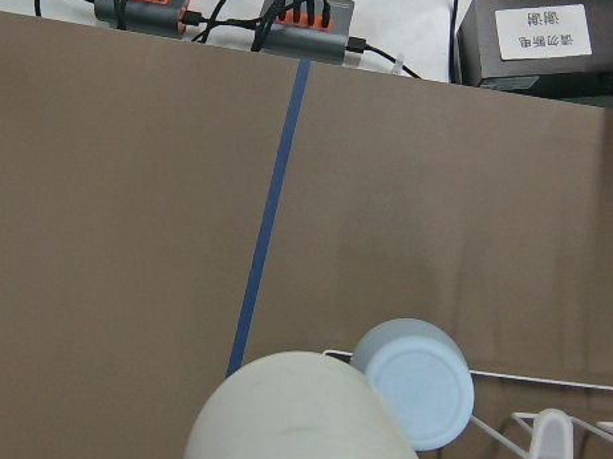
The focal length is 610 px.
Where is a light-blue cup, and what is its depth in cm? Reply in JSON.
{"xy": [414, 365], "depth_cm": 32.2}
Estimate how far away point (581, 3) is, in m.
0.560
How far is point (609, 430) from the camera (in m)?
0.448
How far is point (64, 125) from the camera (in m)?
0.540
